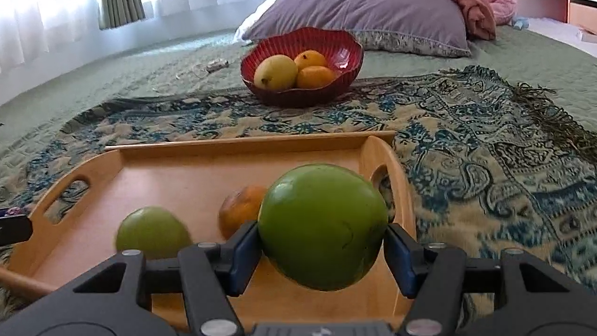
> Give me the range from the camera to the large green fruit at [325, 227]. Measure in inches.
About 4.6 in.
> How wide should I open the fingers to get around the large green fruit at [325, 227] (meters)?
0.047 m or so.
